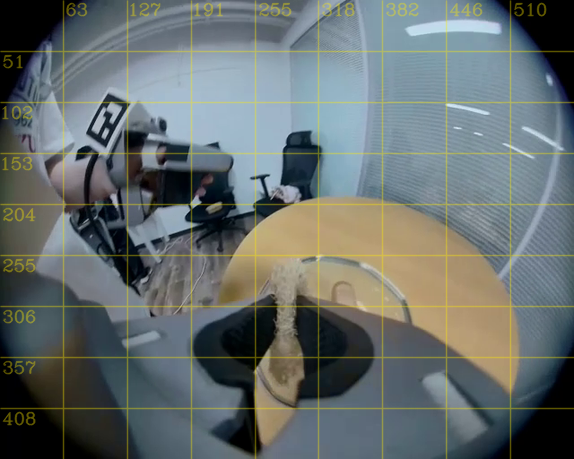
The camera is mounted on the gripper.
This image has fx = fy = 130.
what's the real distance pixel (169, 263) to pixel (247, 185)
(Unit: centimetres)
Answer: 145
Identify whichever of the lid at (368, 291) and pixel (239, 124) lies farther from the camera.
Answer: pixel (239, 124)
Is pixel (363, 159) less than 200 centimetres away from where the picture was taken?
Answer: yes
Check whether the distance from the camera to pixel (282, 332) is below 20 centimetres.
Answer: yes
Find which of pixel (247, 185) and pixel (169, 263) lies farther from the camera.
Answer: pixel (247, 185)
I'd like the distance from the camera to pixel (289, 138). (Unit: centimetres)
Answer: 134
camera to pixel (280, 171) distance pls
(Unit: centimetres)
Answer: 191
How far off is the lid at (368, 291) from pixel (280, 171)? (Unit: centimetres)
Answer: 195
